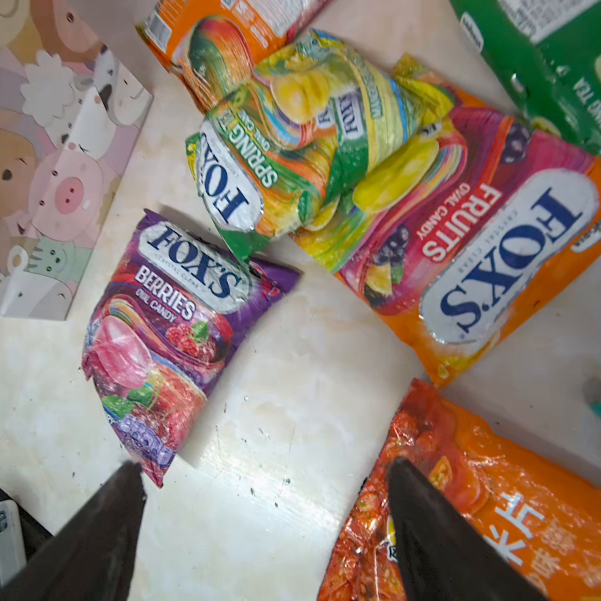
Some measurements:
Operator: From the camera's view, would pushing the orange chip packet at x=582, y=545 on its right side make it slide toward the purple snack packet at x=181, y=305?
Robot: Yes
Operator: When pixel columns are numbered from the left, which object has the smaller column index, the purple snack packet at x=181, y=305 or the orange chip packet at x=582, y=545?
Robot: The purple snack packet
